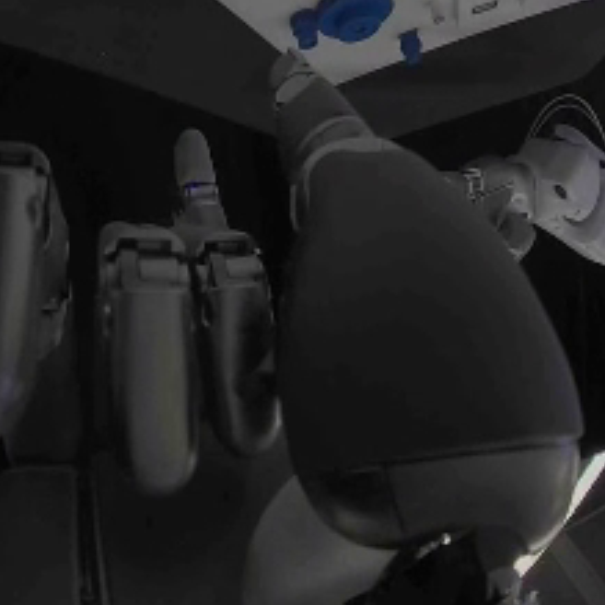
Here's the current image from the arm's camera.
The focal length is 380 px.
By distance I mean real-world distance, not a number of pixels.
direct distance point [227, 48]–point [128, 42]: 3.3 inches
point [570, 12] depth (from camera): 12.0 inches
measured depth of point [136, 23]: 8.2 inches
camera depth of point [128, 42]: 8.8 inches
